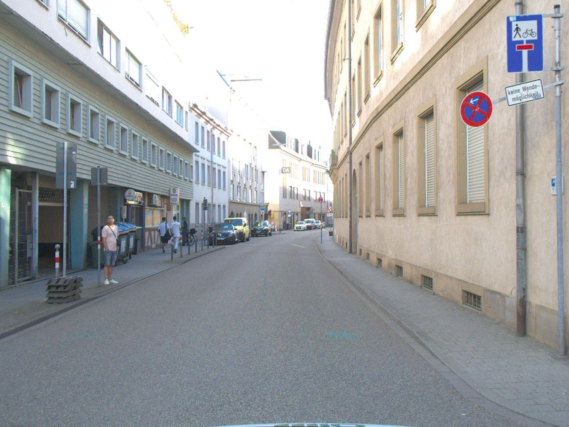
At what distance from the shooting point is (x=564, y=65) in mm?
6787

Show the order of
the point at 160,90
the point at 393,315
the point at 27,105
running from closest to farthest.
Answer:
1. the point at 393,315
2. the point at 27,105
3. the point at 160,90

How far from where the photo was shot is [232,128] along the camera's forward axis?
59.1 metres

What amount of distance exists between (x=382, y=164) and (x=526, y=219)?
11.7 metres

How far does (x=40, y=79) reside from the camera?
16.3 meters

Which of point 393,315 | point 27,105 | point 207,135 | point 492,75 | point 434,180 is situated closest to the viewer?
point 492,75

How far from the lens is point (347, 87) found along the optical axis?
1180 inches

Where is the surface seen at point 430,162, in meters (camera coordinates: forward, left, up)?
(13.45, -3.42, 1.14)

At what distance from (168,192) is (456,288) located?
82.8 ft

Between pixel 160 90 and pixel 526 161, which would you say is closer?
pixel 526 161

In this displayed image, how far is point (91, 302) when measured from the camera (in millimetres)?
11660

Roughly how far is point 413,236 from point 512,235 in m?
5.90

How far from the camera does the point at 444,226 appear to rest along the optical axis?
11732 mm

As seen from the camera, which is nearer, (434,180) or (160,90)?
(434,180)

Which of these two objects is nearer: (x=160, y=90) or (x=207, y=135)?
(x=160, y=90)

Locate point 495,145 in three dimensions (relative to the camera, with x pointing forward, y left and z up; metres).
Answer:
(8.94, -3.30, 1.01)

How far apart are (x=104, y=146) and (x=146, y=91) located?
8.41m

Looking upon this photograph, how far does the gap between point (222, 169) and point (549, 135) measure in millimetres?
48332

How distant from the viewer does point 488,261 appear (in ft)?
30.5

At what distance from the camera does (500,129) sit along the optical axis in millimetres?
8773

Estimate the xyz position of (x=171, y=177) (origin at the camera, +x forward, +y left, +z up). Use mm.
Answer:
(34798, 6803, 2095)

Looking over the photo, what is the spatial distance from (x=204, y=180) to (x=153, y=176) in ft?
57.7

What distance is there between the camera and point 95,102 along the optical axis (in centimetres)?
2090
